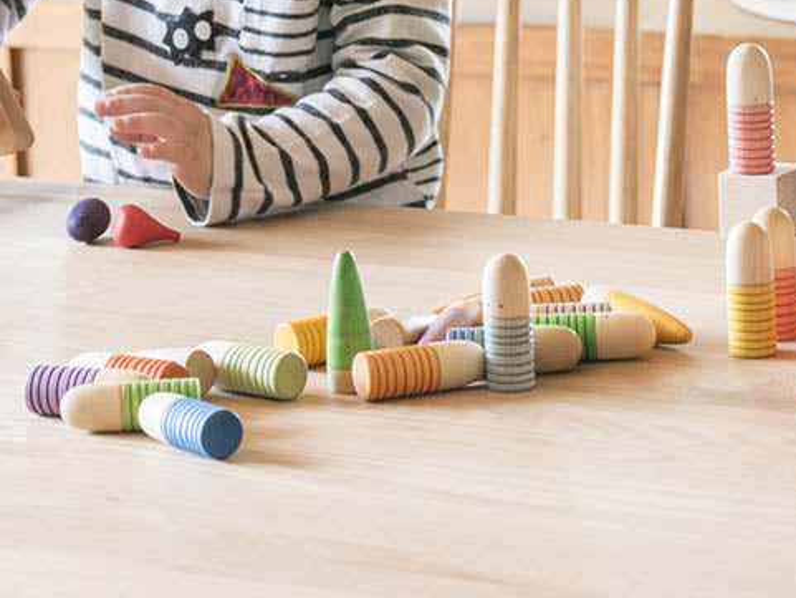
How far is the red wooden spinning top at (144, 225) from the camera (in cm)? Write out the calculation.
Opposite edges: (111, 227), (179, 233)
Actual size: about 3.4 cm
Apparent size = sqrt((179 - 111)^2 + (233 - 227)^2) = 68 px
Focal length: about 3840 px
Depth = focal length * actual size / apparent size = 3840 * 3.4 / 68 = 192.0 cm
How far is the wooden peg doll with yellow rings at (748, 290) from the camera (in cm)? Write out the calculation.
Opposite edges: (748, 220), (753, 359)
Actual size: about 6.0 cm
Apparent size = sqrt((753 - 748)^2 + (359 - 220)^2) = 139 px
Depth = focal length * actual size / apparent size = 3840 * 6.0 / 139 = 165.8 cm
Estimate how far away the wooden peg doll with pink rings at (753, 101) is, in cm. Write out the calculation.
Opposite edges: (748, 42), (752, 176)
Actual size: about 6.1 cm
Apparent size = sqrt((752 - 748)^2 + (176 - 42)^2) = 134 px
Depth = focal length * actual size / apparent size = 3840 * 6.1 / 134 = 174.8 cm
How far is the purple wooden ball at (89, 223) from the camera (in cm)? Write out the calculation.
Opposite edges: (90, 196), (90, 244)
Actual size: about 2.4 cm
Apparent size = 244 - 196 = 48 px
Depth = focal length * actual size / apparent size = 3840 * 2.4 / 48 = 192.0 cm
